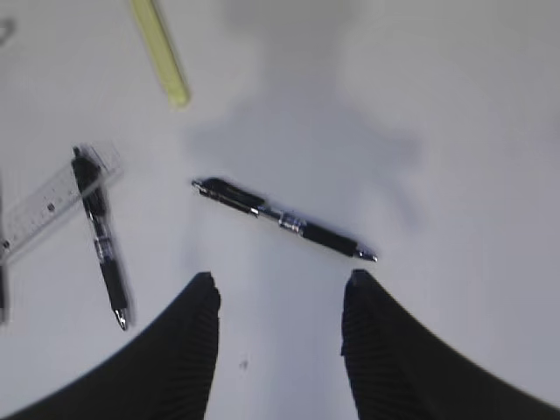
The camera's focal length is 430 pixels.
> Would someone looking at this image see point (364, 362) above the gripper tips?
No.
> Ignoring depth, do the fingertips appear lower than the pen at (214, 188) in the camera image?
Yes.
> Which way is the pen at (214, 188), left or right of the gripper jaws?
Left.
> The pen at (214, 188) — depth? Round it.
32 cm.
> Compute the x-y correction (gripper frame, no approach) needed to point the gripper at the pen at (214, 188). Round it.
4 cm to the left, then 6 cm down.
